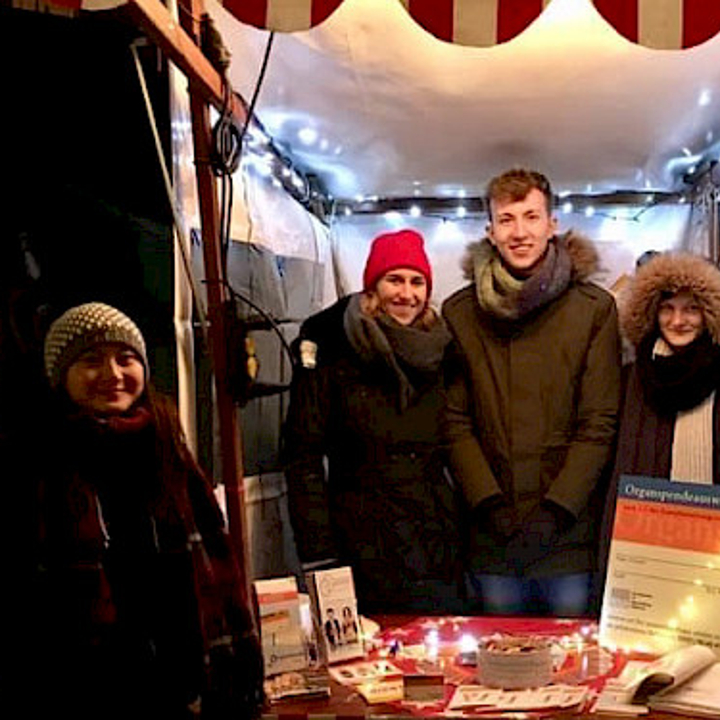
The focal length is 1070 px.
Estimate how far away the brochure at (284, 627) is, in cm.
199.0
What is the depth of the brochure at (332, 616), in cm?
207.0
